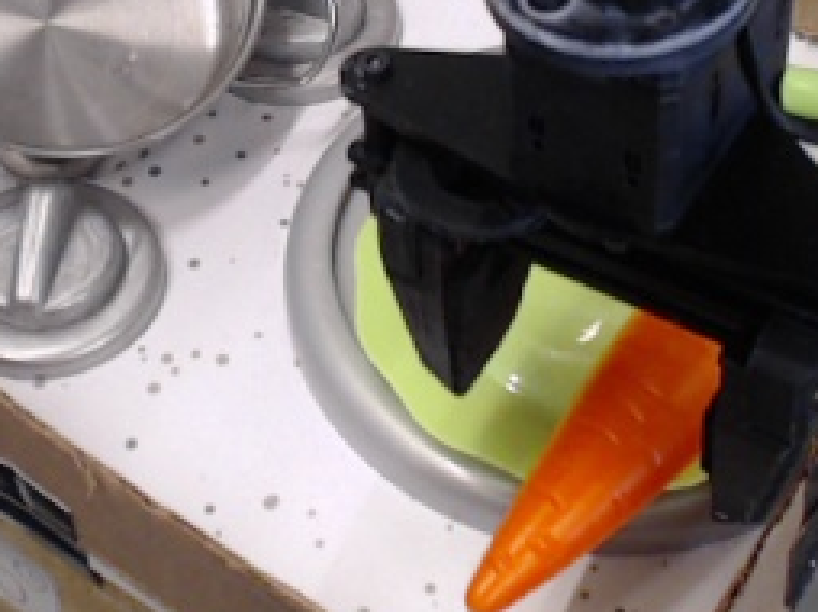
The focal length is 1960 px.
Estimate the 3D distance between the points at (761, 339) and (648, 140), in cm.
4.2
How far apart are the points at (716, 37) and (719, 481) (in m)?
0.096
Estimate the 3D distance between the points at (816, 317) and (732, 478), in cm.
4.0
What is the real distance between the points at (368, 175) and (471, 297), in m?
0.030
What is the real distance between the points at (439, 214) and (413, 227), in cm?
0.5
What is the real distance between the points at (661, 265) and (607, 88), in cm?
4.9
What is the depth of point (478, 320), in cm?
35.8
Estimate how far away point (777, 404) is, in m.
0.302
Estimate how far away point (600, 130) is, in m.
0.289
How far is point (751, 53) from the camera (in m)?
0.302
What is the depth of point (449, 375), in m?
0.358
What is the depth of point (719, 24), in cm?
26.8
